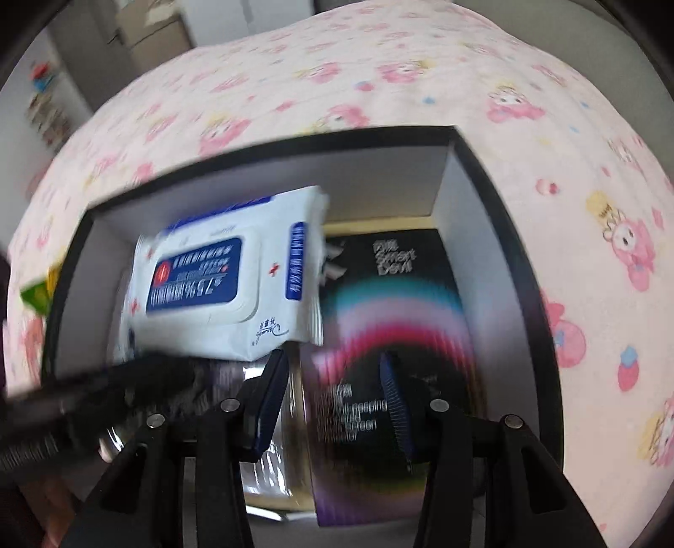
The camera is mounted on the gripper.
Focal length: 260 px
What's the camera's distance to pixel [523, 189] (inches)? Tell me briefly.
7.0 inches from the camera.
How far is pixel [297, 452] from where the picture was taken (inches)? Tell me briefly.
About 5.0 inches from the camera.
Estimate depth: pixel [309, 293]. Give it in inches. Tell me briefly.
I'd estimate 5.3 inches.
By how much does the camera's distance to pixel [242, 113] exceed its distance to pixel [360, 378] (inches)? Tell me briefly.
By about 7.0 inches.
